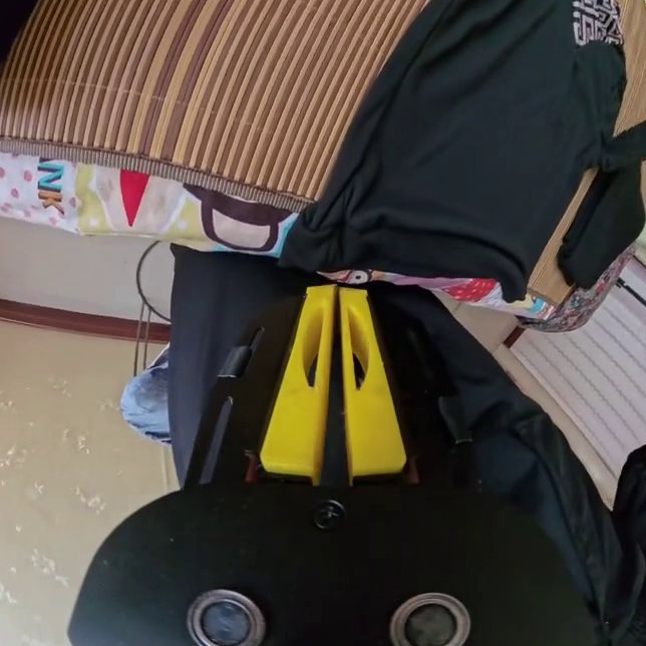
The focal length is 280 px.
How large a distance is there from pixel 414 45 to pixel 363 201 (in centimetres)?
20.1

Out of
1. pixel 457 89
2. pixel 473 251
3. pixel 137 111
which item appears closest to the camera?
pixel 137 111

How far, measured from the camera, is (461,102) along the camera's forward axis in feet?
0.876

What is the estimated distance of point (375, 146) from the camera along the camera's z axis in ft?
0.903

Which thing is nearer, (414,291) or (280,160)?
(280,160)

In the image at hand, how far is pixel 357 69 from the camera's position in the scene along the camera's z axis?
220 mm

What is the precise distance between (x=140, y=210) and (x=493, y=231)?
0.481 m

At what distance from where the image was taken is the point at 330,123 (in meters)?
0.252

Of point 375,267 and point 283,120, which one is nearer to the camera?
point 283,120

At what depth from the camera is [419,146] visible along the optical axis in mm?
295

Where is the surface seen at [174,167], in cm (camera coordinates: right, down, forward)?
(-15.1, -14.9, 23.0)

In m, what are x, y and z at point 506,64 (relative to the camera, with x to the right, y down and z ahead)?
(0.255, -0.359, 0.233)

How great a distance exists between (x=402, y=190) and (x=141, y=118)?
29.8 cm

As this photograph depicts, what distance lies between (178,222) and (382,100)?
26.0cm

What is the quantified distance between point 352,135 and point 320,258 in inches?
5.67

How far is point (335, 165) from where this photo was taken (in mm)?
274

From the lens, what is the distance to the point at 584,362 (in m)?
1.936

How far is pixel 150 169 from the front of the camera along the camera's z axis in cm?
22.2

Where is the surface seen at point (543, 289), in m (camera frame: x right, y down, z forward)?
(0.642, -0.085, 0.664)

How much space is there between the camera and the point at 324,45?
19.2cm

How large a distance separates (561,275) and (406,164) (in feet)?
2.368

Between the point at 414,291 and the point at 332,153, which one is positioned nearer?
the point at 332,153

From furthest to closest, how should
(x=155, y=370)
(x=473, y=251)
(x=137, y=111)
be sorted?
(x=155, y=370) → (x=473, y=251) → (x=137, y=111)
